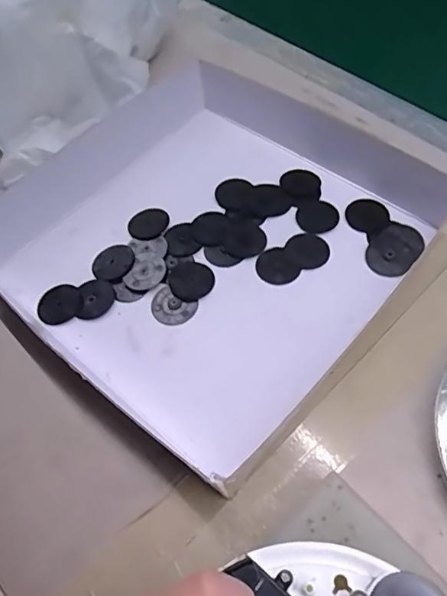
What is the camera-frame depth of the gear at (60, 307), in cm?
28.3
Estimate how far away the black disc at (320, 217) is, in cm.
30.2
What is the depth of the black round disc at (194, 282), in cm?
28.5
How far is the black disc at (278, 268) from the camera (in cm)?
28.6
